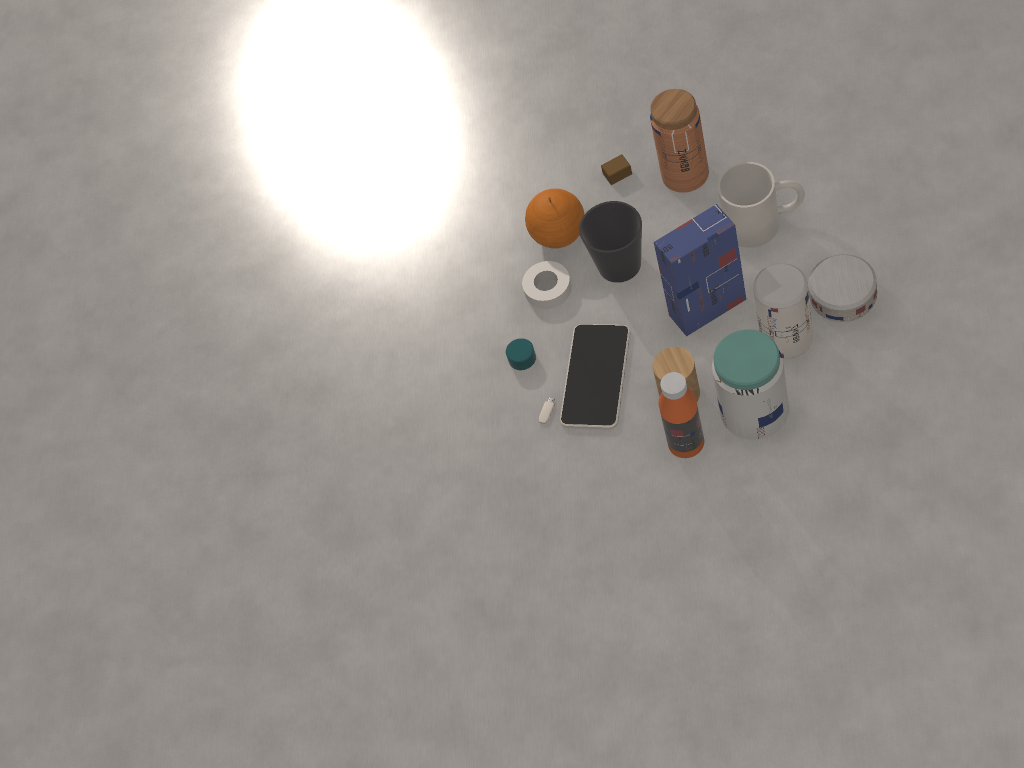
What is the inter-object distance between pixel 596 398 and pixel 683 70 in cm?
54.4

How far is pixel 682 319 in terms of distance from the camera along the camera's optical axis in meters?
2.499

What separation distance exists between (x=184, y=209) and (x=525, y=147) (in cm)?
49.1

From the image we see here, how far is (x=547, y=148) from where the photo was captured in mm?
2734

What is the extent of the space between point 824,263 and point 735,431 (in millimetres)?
257

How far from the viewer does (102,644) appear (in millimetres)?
2451

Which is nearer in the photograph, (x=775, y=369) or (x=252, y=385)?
(x=775, y=369)

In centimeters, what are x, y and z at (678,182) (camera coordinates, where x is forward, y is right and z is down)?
(262.7, 22.1, -26.7)

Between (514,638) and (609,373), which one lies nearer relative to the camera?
(514,638)

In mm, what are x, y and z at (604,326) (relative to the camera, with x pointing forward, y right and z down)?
(2552, 119, -74)

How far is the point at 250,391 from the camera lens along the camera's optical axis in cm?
261.1

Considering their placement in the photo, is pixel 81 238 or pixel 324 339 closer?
pixel 324 339

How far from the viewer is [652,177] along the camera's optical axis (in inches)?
105.29

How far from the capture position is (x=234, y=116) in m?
2.872

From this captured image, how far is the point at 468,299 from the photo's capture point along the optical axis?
2624mm

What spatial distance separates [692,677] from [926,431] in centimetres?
42.1

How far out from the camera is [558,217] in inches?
101.72

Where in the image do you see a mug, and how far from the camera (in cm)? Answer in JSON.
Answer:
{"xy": [754, 202], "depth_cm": 261.6}
